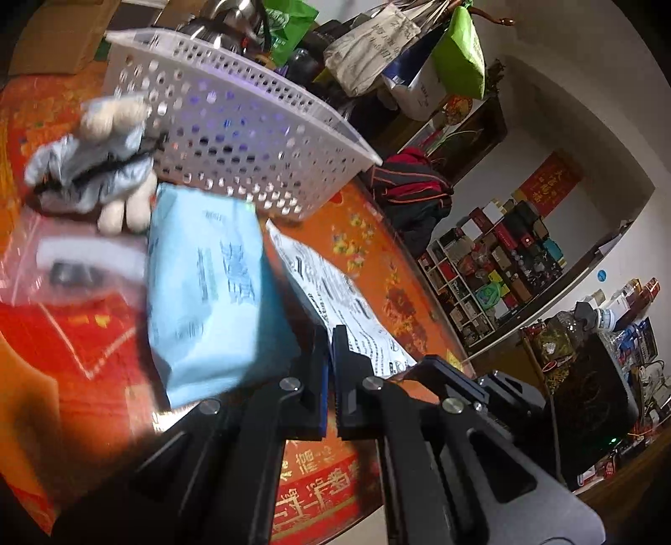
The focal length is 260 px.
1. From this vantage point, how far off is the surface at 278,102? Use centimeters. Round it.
17 centimeters
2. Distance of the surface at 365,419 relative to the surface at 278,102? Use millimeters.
205 millimeters
